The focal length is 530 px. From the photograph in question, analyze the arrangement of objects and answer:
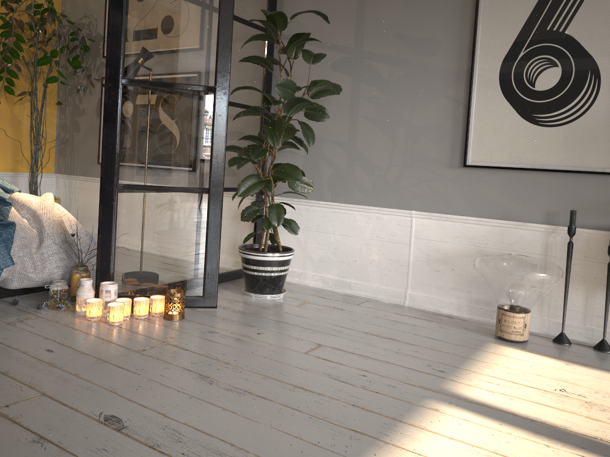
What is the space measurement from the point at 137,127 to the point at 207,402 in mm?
1570

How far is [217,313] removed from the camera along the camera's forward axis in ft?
9.69

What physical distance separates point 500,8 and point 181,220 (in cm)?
215

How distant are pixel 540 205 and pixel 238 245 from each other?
1.98m

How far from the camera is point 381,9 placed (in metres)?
3.37

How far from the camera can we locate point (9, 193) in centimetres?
319

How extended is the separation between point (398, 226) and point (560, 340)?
3.65 feet

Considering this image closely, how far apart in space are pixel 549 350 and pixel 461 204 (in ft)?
3.06

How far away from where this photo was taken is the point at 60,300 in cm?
288

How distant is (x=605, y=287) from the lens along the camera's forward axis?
2.80m

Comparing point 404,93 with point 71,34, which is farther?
point 71,34

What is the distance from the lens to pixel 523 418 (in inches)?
75.3

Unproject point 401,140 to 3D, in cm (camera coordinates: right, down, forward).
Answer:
(61, -56, 335)

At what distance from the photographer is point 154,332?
2562mm

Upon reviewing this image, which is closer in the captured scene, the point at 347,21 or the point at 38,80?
the point at 347,21

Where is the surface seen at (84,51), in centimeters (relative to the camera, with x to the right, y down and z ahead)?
(-195, -156, 463)

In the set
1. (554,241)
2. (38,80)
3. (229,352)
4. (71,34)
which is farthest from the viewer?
(38,80)

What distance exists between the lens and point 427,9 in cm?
320

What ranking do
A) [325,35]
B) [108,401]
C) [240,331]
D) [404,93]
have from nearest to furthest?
[108,401]
[240,331]
[404,93]
[325,35]

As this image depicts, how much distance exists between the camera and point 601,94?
2.71m

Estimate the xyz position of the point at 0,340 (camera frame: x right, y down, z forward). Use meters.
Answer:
(-1.31, 0.48, 2.34)

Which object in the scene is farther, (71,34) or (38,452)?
(71,34)

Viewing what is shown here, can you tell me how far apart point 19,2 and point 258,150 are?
2859 mm
